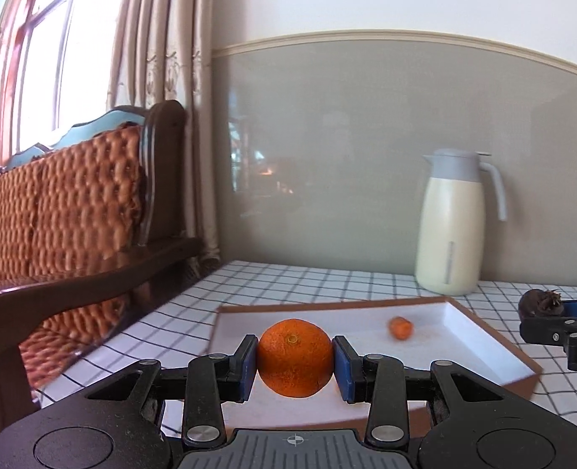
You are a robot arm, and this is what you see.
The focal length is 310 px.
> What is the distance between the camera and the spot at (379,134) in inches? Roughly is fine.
26in
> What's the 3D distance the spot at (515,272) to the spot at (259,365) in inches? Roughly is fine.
28in
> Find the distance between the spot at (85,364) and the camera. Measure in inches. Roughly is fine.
12in
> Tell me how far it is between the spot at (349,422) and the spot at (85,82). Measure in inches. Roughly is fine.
56in
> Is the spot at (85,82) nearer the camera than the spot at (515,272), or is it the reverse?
the spot at (515,272)
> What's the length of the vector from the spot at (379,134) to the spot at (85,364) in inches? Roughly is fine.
27in
